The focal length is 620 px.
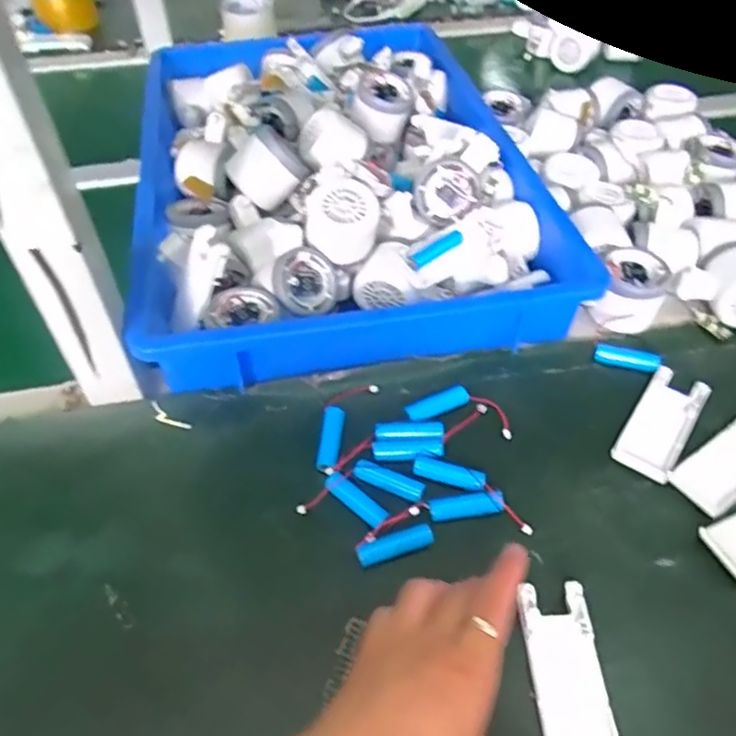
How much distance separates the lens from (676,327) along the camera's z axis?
0.56 meters

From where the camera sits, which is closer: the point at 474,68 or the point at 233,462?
the point at 233,462

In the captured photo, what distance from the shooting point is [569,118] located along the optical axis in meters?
0.70

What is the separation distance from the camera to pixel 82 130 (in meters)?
1.04

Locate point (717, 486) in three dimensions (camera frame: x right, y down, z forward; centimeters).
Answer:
(24.5, 8.3, 43.5)

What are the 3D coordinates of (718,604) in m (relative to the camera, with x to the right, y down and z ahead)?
(0.217, 0.146, 0.383)

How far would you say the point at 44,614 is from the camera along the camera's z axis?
1.293 ft

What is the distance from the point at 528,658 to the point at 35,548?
0.32m

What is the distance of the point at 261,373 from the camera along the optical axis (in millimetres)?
477

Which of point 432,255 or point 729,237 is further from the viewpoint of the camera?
point 729,237

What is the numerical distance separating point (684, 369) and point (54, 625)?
499 mm

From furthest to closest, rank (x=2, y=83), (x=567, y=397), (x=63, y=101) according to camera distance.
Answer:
1. (x=63, y=101)
2. (x=567, y=397)
3. (x=2, y=83)

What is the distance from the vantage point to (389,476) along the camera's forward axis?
1.426 feet

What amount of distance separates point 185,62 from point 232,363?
51.4 centimetres

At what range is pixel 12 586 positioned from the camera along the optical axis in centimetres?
39.7

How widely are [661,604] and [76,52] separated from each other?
112.3 cm

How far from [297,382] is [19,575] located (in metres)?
0.23

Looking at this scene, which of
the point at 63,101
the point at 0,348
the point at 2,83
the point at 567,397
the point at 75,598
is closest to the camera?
the point at 2,83

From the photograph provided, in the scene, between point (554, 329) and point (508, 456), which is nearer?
point (508, 456)

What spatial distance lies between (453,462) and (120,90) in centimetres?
95.2

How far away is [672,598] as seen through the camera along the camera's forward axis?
1.261 ft

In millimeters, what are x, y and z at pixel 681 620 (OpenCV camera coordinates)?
(189, 152, 374)

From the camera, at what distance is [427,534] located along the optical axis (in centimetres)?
40.4
